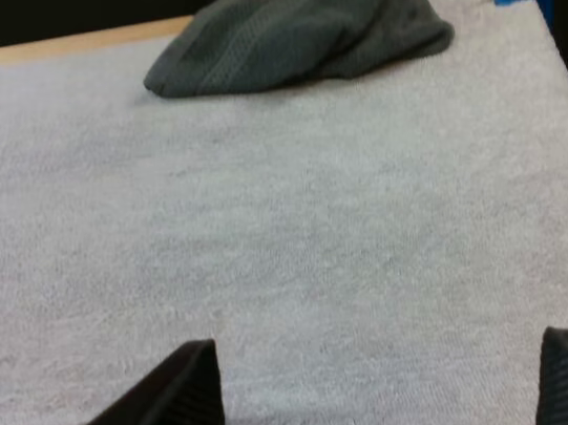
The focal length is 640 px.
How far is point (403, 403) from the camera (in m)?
0.352
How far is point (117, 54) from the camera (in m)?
0.673
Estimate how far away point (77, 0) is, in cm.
88.9
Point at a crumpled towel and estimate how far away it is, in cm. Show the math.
Location: (299, 34)
Endpoints: (160, 55), (436, 13)
Apparent span = sqrt((436 - 160)^2 + (55 - 13)^2) = 279 px
Physical span ≈ 25.6 cm
Depth = focal length * physical span / apparent span = 640 * 25.6 / 279 = 58.7 cm
